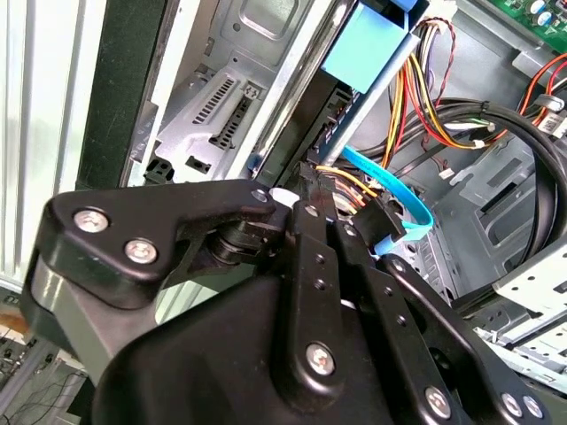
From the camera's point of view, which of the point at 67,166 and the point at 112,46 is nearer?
the point at 112,46

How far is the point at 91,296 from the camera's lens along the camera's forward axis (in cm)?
6.7

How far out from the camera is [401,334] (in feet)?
0.265

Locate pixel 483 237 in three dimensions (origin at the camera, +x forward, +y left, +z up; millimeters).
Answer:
(258, -149, -20)

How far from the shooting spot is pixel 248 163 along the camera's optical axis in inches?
6.82

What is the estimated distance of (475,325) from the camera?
0.738 feet

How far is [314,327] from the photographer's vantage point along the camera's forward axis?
0.070m

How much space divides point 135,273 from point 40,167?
40.5cm

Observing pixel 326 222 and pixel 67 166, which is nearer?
pixel 326 222

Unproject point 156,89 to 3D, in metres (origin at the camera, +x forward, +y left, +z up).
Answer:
(0.138, 0.050, 0.048)

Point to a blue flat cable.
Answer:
(390, 181)

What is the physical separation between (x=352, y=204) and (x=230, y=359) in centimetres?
11.5

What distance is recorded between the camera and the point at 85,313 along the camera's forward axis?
0.210ft

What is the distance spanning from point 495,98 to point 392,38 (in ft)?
0.670

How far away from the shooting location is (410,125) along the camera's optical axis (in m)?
0.245

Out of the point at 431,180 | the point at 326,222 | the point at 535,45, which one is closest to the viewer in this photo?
the point at 326,222

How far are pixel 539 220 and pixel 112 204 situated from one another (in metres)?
0.224

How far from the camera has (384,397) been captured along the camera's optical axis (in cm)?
7.1
